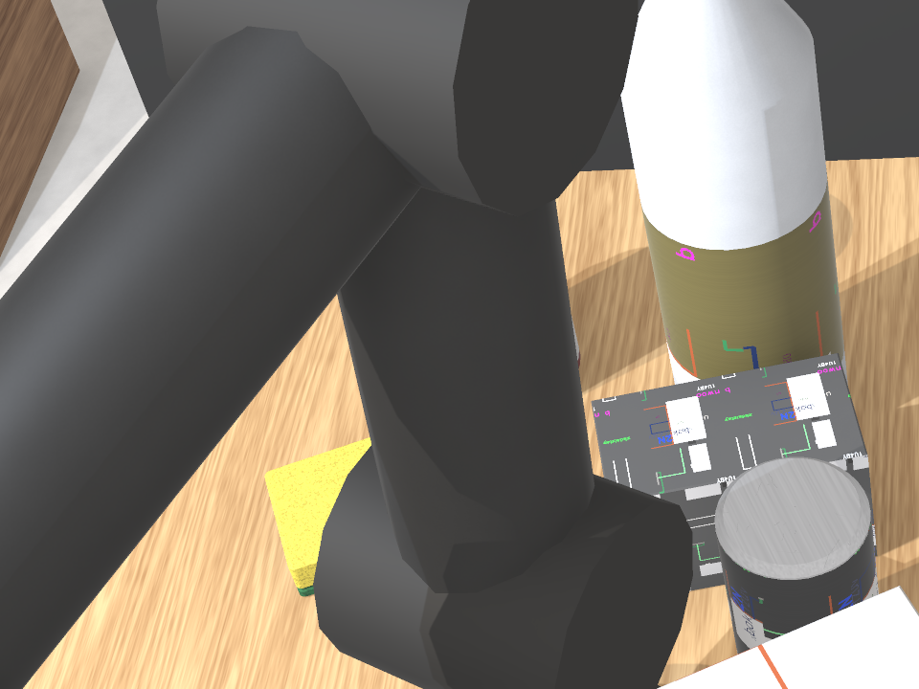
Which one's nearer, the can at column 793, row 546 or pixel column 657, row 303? the can at column 793, row 546
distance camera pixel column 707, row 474 97.0 cm
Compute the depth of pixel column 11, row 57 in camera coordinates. 238.0 cm
